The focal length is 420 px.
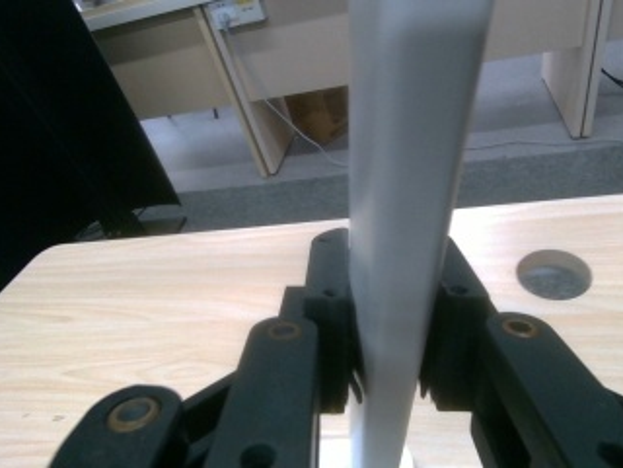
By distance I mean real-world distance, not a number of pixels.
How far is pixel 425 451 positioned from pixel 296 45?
4.617 ft

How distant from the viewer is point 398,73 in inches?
1.85

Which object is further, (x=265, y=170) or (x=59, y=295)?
(x=265, y=170)

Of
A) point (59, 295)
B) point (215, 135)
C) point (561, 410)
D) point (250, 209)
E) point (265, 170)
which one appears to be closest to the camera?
point (561, 410)

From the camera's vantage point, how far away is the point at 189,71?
1.534m

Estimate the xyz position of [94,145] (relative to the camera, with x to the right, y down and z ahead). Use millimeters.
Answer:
(-663, -272, 1342)

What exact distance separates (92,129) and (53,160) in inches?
6.31

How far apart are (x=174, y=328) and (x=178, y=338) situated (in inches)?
0.54

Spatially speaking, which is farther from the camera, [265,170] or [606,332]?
[265,170]

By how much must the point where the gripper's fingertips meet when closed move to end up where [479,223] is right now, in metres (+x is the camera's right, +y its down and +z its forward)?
(0.130, -0.016, 0.247)

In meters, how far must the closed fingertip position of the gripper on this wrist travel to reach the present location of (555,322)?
0.221

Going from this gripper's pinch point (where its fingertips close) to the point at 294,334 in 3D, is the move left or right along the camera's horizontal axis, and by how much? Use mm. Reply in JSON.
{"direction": "left", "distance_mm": 19}

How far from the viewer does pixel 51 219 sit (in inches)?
53.22

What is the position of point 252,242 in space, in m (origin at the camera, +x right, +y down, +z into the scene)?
(-0.058, 0.009, 0.427)

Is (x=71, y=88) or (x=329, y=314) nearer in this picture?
(x=329, y=314)

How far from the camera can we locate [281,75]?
4.936 ft

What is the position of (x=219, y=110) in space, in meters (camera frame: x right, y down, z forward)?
(-0.534, -0.720, 2.507)

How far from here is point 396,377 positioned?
0.078 m

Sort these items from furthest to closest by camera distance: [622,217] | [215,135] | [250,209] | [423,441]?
[215,135], [250,209], [622,217], [423,441]

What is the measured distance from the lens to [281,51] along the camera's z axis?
144.3 centimetres

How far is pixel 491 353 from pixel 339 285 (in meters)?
0.030

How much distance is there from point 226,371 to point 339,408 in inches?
9.99

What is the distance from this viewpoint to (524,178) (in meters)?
1.346

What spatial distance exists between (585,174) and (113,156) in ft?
4.872

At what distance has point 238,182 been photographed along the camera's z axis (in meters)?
1.818

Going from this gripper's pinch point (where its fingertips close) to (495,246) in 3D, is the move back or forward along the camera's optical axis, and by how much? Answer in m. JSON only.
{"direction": "forward", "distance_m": 0.222}

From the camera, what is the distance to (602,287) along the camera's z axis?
0.278 m
